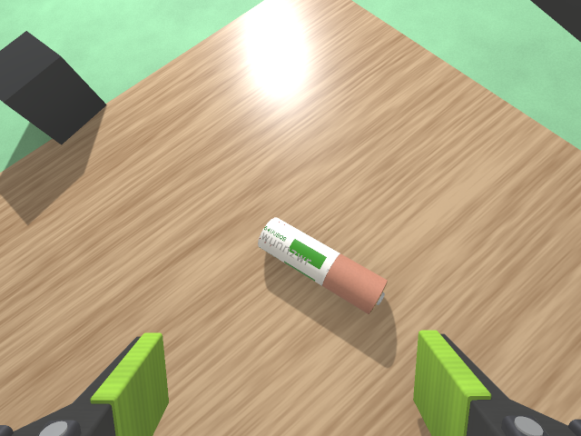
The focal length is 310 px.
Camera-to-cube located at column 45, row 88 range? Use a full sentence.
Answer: The depth of the cube located at column 45, row 88 is 14.9 cm.
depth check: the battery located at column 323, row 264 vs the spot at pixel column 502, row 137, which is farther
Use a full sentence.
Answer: Seen from the camera, of the battery located at column 323, row 264 and the spot at pixel column 502, row 137 the further one is the spot at pixel column 502, row 137.
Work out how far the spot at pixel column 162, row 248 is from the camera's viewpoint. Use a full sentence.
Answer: The range from the camera to the spot at pixel column 162, row 248 is 14.0 cm.
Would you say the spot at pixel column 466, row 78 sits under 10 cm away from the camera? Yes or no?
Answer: No.
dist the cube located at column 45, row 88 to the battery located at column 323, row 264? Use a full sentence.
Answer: The battery located at column 323, row 264 lies at a distance from the cube located at column 45, row 88 of about 15.5 cm.
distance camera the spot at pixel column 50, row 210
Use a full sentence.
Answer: The spot at pixel column 50, row 210 is at a depth of 15.5 cm.
